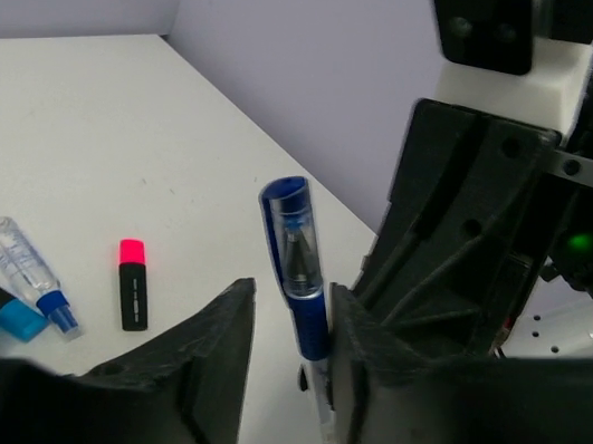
**The point at (208, 406) is it farther from camera than the point at (431, 87)?**
no

**What's the range from the camera to the point at (42, 329)? (in centimetres)**
approximately 38.3 cm

**Work out whether the point at (551, 172) or the point at (273, 48) is the more distant one.**
the point at (273, 48)

**Is the point at (61, 108) less than 30 cm from the camera?**
no

**The point at (431, 87) and the point at (208, 406): distance? (in centimetres)**
approximately 67.3 cm

**depth of the point at (216, 433)
(in centimetres)**
approximately 8.5 cm

